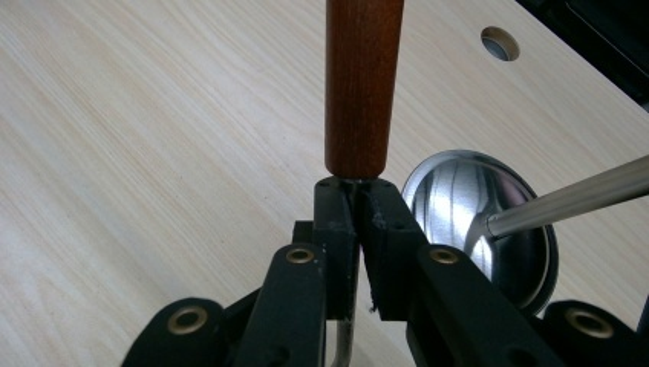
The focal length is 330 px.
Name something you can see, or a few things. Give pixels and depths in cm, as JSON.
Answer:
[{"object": "slim pole", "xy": [570, 198], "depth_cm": 19.3}]

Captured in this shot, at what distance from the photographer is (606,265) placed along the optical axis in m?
0.294

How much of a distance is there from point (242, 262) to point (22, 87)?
0.197 metres

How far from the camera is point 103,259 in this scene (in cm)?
20.6

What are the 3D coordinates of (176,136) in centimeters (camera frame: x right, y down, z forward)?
(-10.8, -3.4, 24.4)

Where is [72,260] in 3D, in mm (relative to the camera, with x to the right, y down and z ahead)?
(-153, 48, 202)

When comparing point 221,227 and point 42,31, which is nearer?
point 221,227

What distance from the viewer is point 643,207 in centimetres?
33.1

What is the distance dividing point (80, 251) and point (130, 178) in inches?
2.13

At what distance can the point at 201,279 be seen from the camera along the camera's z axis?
0.706 feet

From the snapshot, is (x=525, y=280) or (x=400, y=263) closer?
(x=400, y=263)

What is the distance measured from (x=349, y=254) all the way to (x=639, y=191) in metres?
0.174

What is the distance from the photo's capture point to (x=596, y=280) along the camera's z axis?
11.25 inches

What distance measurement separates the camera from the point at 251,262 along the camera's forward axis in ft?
0.742

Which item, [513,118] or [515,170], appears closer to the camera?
[515,170]

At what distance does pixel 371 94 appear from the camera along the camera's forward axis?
0.275 ft

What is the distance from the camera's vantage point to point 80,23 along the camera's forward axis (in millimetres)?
259

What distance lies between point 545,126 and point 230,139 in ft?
1.029
